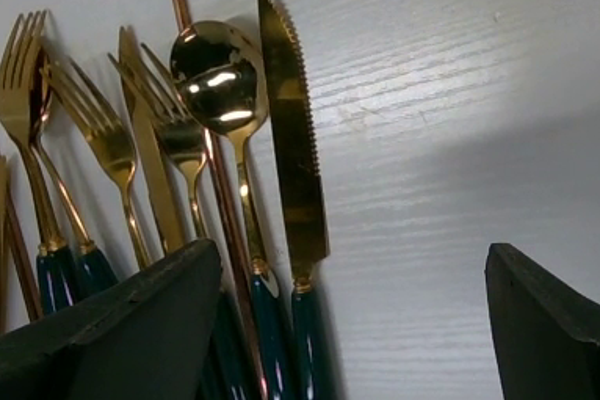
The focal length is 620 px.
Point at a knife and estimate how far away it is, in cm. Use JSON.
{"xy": [303, 204], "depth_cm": 24.4}
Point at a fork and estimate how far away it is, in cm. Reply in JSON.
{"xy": [18, 94], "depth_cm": 26.9}
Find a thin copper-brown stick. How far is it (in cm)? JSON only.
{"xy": [21, 258], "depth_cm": 31.5}
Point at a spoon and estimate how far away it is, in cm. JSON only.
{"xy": [215, 63], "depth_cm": 22.8}
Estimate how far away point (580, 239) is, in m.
0.209
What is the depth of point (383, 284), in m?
0.241
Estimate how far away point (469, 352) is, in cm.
23.4
